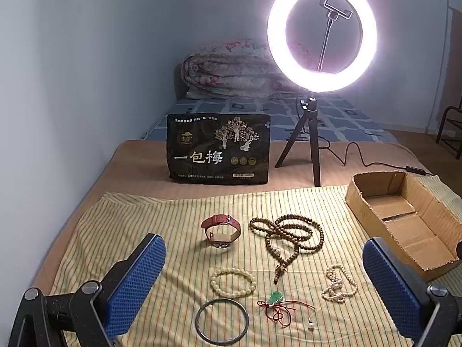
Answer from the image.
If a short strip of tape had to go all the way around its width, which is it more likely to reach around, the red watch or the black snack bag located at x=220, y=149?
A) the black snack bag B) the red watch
B

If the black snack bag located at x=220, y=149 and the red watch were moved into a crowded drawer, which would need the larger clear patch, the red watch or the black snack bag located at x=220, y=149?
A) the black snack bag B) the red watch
A

